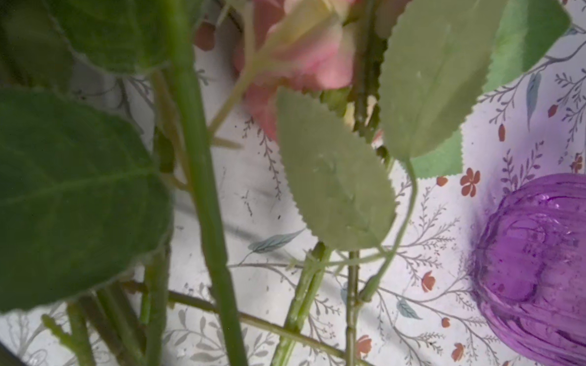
**What's the range from the camera to the spot at (404, 222)?**
approximately 184 mm

**Compute the depth of the spot at (200, 211) in camera coordinates.**
approximately 63 mm

**distance camera the spot at (504, 234)**
approximately 204 mm

**Tell me the distance between the spot at (404, 222) and the spot at (504, 234).**
approximately 65 mm

**Using depth, how far is the spot at (200, 211) from the spot at (401, 99)?**
approximately 71 mm

**Figure out whether the spot at (487, 27) or the spot at (482, 109) is nearer the camera.**
the spot at (487, 27)

**What's the camera depth reading for the spot at (443, 97)?**
approximately 113 mm

